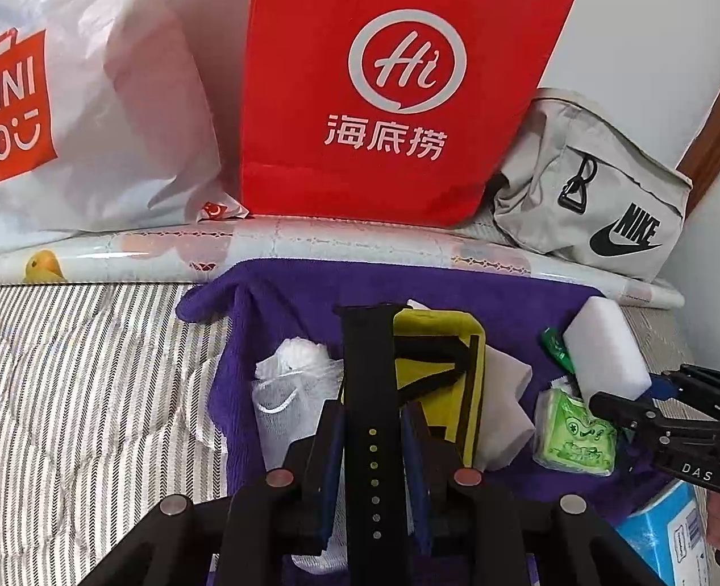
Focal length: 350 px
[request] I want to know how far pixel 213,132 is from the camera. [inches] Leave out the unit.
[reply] 9.6
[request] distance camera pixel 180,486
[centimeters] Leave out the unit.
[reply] 15.3
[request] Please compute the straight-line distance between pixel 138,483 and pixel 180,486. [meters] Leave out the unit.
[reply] 0.027
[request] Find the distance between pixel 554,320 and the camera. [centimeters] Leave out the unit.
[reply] 27.3
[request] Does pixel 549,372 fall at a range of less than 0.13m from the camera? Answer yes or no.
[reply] no
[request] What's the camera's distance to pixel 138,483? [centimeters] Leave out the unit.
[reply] 14.6
